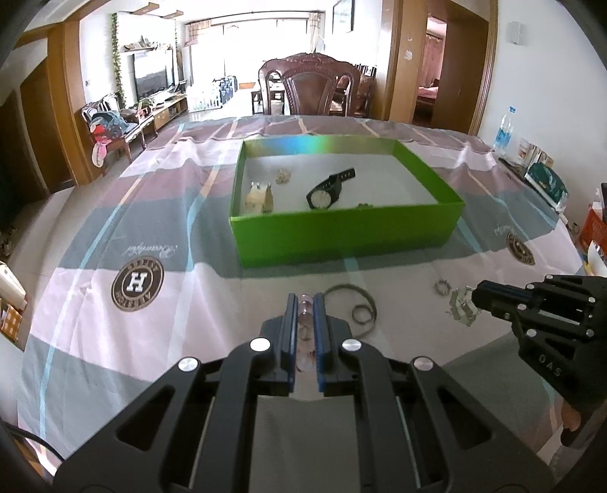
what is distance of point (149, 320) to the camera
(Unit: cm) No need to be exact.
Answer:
~20 cm
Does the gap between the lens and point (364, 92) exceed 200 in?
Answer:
no
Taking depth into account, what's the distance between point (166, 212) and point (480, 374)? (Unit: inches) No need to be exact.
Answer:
~18 in
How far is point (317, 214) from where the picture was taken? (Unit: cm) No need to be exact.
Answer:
~21 cm
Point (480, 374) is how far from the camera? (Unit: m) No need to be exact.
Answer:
~0.16 m
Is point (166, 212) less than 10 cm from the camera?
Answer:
no
